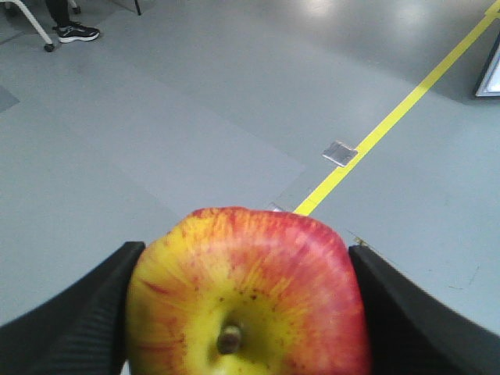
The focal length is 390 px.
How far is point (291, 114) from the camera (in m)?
1.861
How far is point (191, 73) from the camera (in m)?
2.154
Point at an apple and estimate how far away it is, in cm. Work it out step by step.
Pixel: (247, 292)
Edge pixels: (128, 291), (358, 291)
Size in the image = 358 - 128 = 230 px
Real size ≈ 6.0 cm
Distance = focal length × real size / size in the image = 390 × 6.0 / 230 = 10.2 cm
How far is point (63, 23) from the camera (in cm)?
239.9
